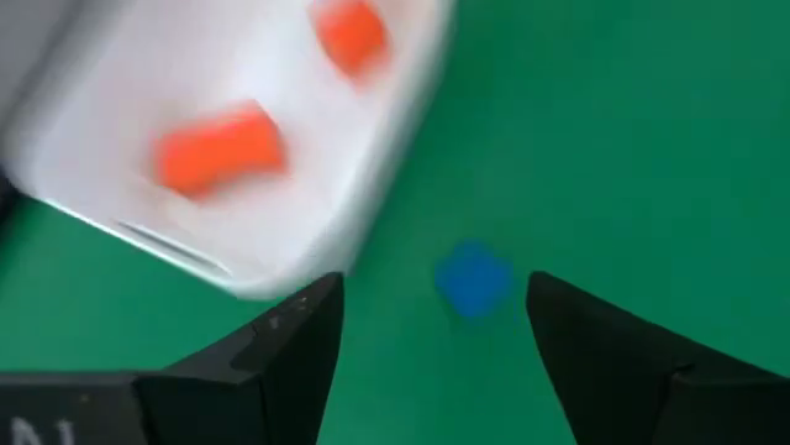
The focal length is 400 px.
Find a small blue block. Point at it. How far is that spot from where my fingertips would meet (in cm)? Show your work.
Where the fingertips would meet: at (435, 296), depth ≈ 11.0 cm
Small blue block: at (473, 277), depth ≈ 22.0 cm
Forward = object depth - fingertip depth = 22.0 - 11.0 = 11.0 cm
Right of the fingertips ≈ 3.1 cm
Down from the fingertips ≈ 0.9 cm
Distance = √(forward² + right² + down²) = √(11.0² + 3.1² + 0.9²) = 11.5 cm
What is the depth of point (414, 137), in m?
0.246
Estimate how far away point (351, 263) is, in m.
0.230
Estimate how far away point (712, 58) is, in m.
0.240
